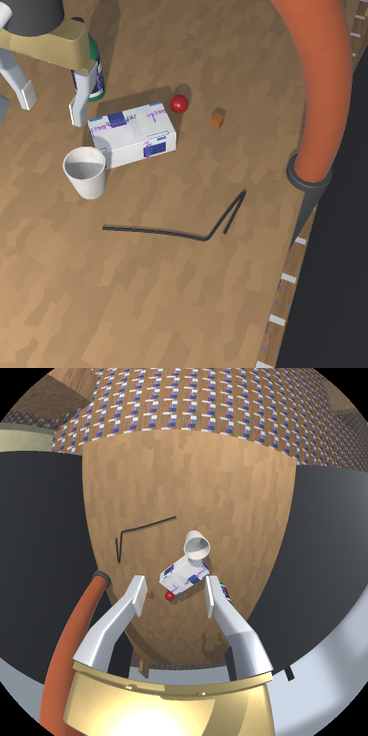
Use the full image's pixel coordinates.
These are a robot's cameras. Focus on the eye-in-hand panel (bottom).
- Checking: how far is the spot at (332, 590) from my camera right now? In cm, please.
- Close to 27.9 cm.
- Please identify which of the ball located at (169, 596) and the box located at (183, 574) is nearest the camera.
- The box, I think.
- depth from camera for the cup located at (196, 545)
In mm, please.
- 473 mm from the camera.
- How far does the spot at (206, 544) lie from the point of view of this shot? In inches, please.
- Depth: 16.7 in.
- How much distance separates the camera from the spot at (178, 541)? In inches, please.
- Roughly 18.8 in.
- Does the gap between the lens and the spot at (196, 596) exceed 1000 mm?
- No.
